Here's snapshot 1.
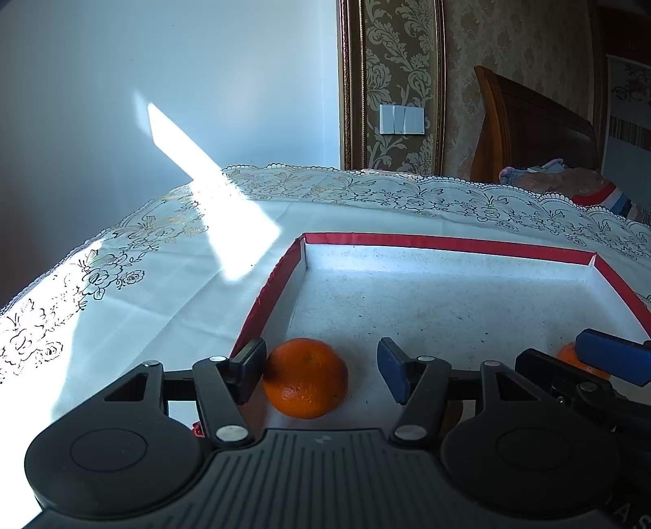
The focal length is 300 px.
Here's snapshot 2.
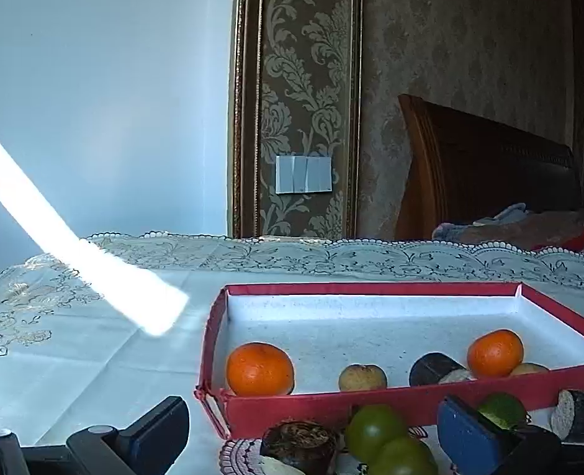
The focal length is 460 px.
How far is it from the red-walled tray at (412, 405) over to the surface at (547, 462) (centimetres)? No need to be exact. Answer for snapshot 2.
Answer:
~18 cm
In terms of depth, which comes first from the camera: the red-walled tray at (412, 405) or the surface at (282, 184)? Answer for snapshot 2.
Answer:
the red-walled tray at (412, 405)
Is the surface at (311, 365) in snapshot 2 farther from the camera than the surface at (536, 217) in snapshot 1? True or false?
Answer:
false
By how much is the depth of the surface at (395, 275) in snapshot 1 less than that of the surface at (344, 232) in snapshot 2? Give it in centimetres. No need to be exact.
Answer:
99 cm
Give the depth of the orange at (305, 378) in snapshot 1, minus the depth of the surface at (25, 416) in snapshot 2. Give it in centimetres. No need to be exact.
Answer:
-11 cm
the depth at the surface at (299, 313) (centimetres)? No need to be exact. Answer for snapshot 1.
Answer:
~22 cm
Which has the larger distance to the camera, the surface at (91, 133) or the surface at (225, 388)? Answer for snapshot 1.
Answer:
the surface at (91, 133)
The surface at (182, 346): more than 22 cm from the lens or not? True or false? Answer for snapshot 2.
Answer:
true
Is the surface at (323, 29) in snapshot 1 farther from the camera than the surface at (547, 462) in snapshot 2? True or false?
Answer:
true
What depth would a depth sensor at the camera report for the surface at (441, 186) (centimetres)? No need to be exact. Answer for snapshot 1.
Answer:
~50 cm
